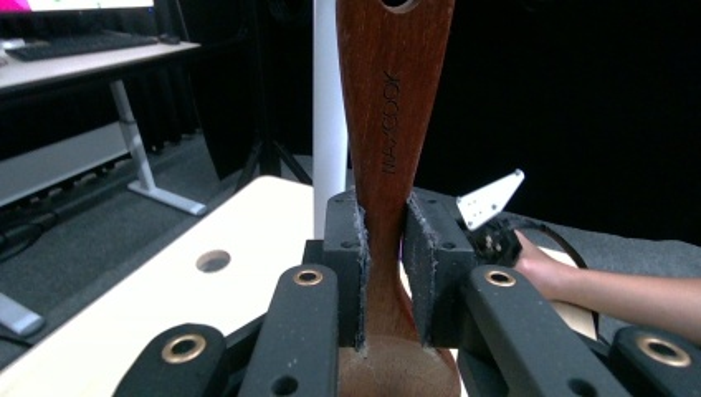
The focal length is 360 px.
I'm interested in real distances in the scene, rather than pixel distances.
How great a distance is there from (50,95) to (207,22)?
71.5 cm

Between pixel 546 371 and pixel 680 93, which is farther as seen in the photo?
pixel 680 93

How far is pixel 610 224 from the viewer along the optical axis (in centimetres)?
146.1

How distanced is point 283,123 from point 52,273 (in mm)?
1177

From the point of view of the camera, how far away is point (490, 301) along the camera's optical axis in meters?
0.064

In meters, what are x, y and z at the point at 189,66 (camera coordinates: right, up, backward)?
(-0.681, 0.556, -1.506)

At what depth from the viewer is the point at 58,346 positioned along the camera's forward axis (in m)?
0.409

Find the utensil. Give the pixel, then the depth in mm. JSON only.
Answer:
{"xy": [389, 124], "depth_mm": 83}

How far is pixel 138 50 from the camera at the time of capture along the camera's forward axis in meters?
1.276

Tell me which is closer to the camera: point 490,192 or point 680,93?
point 490,192

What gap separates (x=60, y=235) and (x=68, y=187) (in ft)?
1.464

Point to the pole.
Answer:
(328, 108)

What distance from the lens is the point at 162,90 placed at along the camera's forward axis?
231.1 cm

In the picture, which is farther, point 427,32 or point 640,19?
point 640,19

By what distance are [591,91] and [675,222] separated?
631mm

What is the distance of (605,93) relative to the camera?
1.230 metres

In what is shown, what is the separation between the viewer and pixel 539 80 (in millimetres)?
1284

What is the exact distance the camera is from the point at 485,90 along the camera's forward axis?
1.368 metres

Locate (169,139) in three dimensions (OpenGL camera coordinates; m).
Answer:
(-1.246, 0.406, -2.457)
